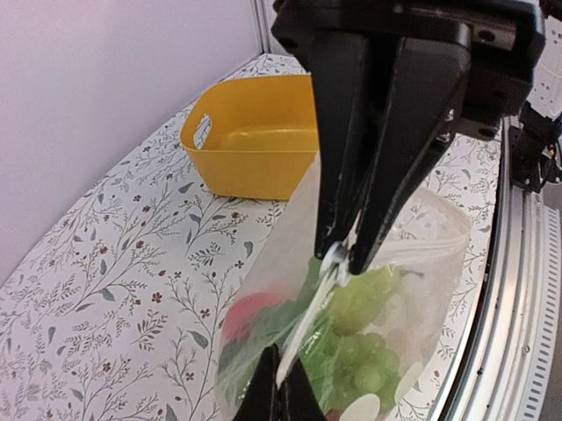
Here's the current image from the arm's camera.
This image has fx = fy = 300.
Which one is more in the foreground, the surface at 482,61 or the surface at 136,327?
The surface at 482,61
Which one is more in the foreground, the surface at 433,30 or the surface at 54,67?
The surface at 433,30
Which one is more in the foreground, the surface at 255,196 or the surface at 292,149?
The surface at 255,196
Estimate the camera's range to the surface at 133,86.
22.3 in
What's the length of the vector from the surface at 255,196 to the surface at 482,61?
15.6 in
